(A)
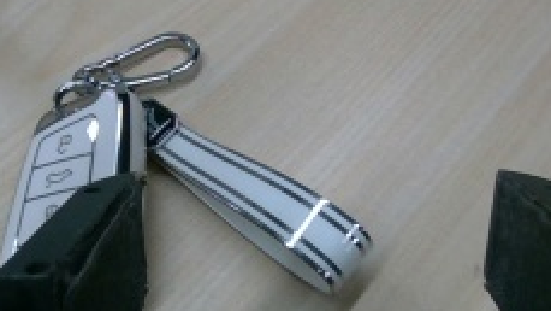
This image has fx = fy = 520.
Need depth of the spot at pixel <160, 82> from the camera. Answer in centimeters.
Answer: 18.4
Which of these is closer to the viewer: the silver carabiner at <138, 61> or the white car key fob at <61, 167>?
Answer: white car key fob
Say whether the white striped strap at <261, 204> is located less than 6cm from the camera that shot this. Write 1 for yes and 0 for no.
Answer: 0
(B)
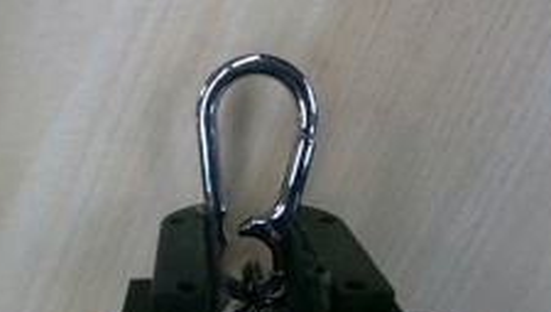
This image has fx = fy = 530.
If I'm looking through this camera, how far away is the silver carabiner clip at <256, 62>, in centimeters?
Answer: 8.8
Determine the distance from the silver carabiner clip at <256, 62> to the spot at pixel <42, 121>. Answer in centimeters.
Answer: 5.6
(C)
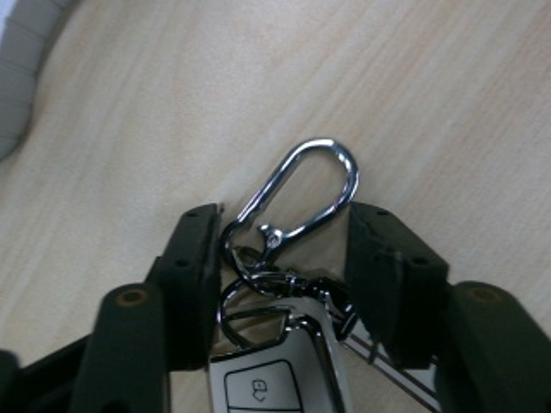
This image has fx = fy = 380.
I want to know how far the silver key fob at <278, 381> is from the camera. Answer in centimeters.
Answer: 9.4
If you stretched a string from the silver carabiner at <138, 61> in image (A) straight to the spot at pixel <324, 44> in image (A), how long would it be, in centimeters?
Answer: 6.8
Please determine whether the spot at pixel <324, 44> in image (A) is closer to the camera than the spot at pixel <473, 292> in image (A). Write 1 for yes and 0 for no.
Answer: 0
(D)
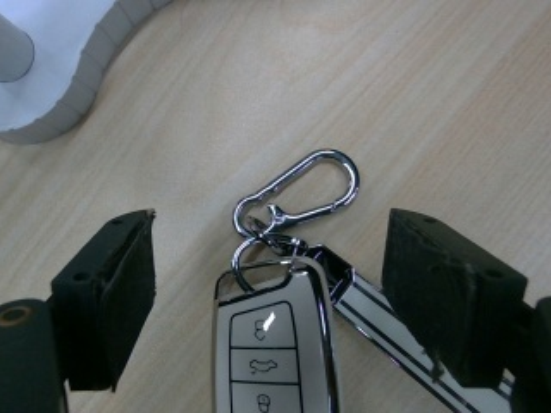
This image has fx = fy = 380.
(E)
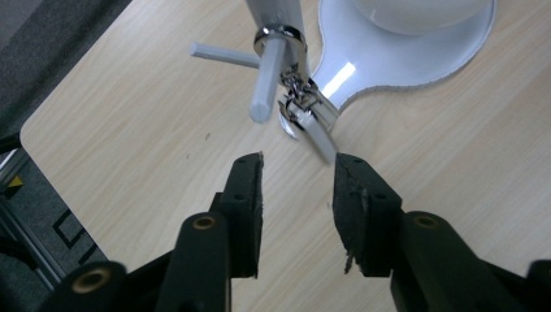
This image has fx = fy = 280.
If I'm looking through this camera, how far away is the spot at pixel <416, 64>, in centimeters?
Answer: 28.0
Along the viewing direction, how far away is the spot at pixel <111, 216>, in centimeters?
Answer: 33.4
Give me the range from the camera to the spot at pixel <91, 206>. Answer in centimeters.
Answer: 34.0
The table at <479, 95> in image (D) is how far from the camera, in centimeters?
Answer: 13.8
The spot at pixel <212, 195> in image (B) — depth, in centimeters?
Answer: 10.0
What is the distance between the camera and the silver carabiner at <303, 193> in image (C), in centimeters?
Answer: 11.1
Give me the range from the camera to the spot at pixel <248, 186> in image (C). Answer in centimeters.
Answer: 11.1
